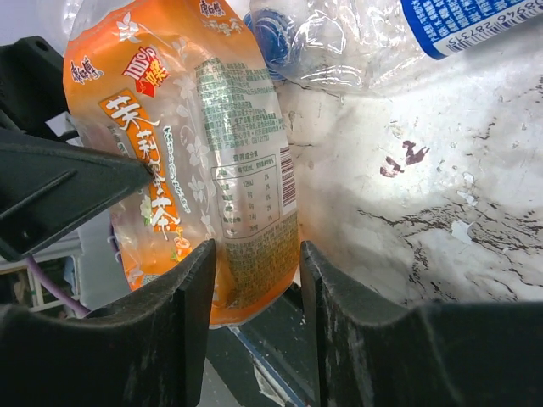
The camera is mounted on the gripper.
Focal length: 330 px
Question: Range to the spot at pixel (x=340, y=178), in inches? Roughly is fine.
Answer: 6 in

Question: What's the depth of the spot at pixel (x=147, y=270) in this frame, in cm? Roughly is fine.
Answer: 19 cm

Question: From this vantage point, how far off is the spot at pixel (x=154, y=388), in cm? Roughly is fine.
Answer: 7 cm

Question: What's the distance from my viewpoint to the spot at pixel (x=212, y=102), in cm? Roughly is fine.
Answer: 12 cm

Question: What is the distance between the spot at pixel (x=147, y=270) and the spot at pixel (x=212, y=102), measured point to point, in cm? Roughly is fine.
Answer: 11 cm

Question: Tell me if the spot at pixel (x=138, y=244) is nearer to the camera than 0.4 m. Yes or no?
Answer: yes

